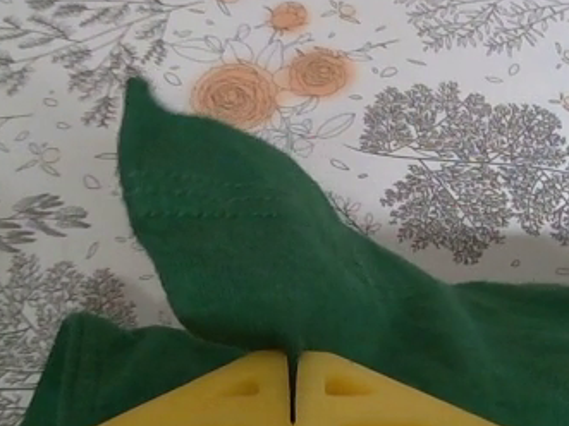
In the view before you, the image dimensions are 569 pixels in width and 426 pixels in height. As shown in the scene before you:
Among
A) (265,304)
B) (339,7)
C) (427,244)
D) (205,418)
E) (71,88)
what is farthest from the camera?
(339,7)

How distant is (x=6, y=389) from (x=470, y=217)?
0.622ft

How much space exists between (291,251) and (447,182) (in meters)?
0.198

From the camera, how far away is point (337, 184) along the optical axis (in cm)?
28.5

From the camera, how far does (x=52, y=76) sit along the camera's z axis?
311mm

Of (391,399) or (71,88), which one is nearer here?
(391,399)

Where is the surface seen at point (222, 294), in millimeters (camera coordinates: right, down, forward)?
(-9, 12, 100)

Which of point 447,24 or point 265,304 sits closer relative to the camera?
point 265,304

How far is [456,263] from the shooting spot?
26.9 centimetres

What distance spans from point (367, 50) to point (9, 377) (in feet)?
0.685

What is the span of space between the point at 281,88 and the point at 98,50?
92mm

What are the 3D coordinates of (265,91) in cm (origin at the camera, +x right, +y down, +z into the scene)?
(-0.9, -5.7, 30.8)

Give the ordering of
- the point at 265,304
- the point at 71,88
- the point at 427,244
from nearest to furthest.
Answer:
the point at 265,304
the point at 427,244
the point at 71,88

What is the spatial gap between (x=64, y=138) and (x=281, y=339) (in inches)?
8.91

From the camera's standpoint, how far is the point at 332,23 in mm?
328

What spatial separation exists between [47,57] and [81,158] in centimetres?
6.4

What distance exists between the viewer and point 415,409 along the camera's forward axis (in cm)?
7.5

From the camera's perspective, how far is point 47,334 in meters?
0.255

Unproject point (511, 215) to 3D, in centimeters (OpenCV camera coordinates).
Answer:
(9.4, 0.1, 27.9)

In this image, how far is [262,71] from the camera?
31.3 cm

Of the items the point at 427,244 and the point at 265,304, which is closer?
the point at 265,304

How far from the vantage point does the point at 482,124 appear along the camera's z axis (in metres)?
0.299

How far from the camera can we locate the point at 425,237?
27.4 cm
